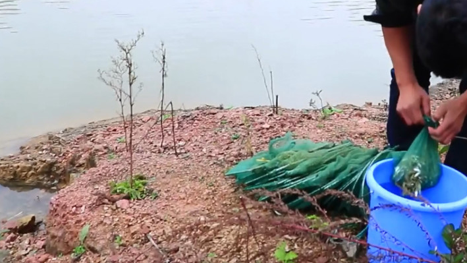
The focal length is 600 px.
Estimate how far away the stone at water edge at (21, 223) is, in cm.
288.9
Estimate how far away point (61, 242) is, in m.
2.475
